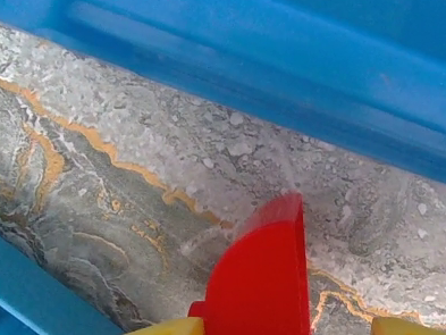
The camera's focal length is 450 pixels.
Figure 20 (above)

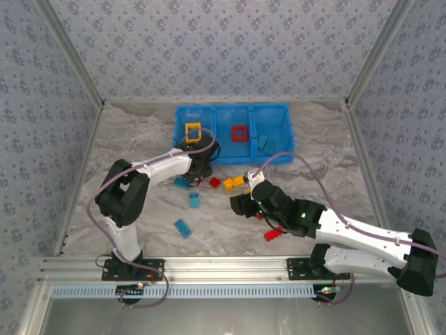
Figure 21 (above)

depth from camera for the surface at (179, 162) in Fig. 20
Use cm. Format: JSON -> {"value_cm": 11.8}
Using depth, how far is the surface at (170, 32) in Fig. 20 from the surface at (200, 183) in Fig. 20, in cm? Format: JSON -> {"value_cm": 6.2}
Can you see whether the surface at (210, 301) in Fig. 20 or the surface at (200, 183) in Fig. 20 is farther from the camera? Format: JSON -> {"value": "surface at (200, 183) in Fig. 20"}
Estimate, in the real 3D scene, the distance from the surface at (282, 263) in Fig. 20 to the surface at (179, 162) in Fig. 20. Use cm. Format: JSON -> {"value_cm": 4.4}
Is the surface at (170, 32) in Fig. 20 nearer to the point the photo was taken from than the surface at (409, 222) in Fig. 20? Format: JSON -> {"value": true}
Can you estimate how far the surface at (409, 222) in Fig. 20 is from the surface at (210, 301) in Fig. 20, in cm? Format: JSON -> {"value_cm": 6.0}
